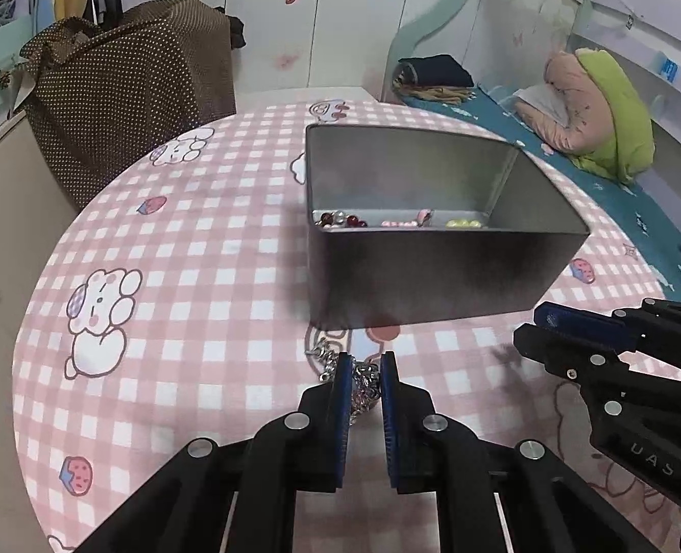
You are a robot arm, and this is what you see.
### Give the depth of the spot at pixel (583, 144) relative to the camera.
Estimated at 94.4 centimeters.

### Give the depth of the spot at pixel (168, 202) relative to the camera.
Estimated at 22.3 centimeters.

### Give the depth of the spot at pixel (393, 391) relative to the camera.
Estimated at 9.3 centimeters.

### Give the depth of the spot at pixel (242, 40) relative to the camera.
Estimated at 97.3 centimeters.

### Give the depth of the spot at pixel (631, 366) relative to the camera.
Estimated at 14.6 centimeters.

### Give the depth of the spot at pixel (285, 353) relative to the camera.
Estimated at 15.2 centimeters.

